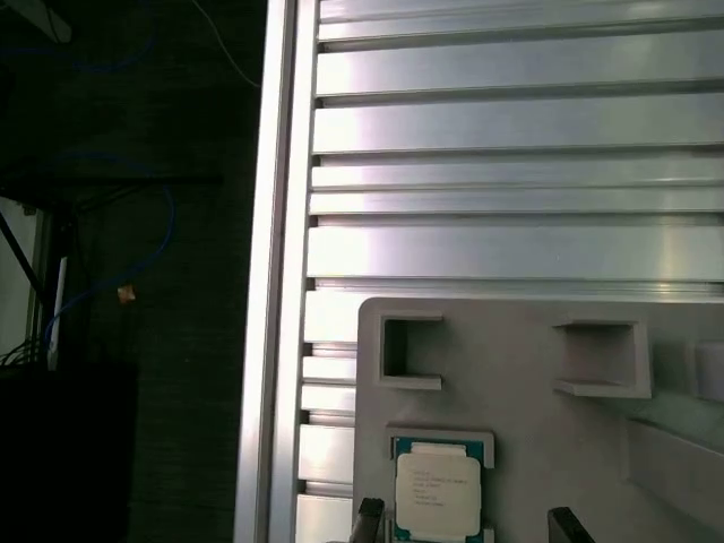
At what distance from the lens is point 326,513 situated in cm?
25.1

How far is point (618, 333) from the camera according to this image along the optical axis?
239 mm

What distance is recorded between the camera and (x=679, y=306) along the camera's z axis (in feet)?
0.840

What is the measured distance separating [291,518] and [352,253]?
15.3 cm

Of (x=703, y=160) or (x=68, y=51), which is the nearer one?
(x=703, y=160)

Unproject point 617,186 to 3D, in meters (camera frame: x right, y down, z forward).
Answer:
(0.149, -0.054, 0.261)

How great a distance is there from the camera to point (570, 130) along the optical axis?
10.30 inches

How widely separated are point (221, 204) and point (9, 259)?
20.37 inches

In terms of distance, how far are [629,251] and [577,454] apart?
12.0 cm

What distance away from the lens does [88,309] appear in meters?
1.128

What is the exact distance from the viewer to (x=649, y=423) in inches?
9.78

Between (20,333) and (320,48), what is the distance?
1.155 m

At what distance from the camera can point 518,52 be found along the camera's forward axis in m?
0.265

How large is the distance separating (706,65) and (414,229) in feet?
0.660

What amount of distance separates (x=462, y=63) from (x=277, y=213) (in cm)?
14.1

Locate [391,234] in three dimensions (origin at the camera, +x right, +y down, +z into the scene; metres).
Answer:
(0.016, -0.025, 0.259)

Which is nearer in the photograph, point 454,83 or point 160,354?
point 454,83

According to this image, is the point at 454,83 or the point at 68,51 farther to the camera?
the point at 68,51

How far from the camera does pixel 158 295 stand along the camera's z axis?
3.723ft

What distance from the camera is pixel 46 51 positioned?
1.252m

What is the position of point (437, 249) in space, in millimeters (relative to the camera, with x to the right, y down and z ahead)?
(42, -16, 258)
